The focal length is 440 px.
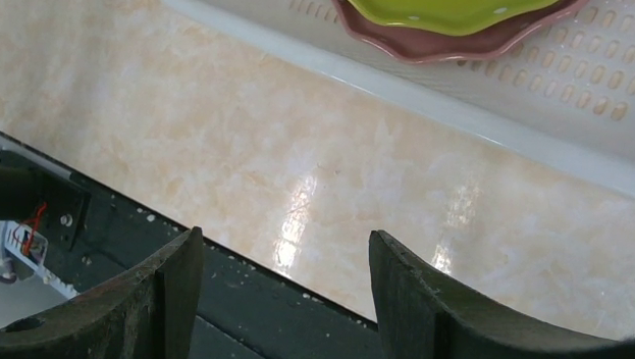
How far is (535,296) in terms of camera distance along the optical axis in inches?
10.69

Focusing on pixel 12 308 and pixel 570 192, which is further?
pixel 12 308

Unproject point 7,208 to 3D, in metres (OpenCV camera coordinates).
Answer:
(-0.341, 0.032, 0.465)

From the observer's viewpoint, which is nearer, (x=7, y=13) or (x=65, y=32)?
(x=65, y=32)

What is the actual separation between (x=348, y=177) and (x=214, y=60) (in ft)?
0.584

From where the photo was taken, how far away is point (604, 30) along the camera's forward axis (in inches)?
10.39

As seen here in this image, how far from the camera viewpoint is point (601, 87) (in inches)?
10.28

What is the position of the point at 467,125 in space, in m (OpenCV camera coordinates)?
(0.066, -0.024, 0.196)

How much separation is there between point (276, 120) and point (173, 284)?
27.4 centimetres

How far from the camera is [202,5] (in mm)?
278

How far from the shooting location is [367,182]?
32.9cm

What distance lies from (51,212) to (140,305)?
48.7 centimetres

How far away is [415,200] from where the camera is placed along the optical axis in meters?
0.311

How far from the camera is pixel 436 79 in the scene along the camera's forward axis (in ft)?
1.013

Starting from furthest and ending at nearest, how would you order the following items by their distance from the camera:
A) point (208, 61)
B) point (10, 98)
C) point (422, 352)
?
point (10, 98)
point (208, 61)
point (422, 352)

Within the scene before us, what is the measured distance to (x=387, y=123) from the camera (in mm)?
325

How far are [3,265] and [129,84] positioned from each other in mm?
292

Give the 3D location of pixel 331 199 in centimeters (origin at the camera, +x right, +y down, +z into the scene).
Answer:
(1.1, 1.5, 34.1)

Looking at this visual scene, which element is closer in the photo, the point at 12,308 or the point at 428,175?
the point at 428,175

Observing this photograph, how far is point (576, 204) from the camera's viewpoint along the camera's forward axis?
0.874ft

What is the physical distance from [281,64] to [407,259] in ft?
0.952

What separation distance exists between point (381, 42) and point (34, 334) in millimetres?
261

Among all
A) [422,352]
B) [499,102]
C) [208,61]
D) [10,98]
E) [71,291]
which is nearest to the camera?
[422,352]
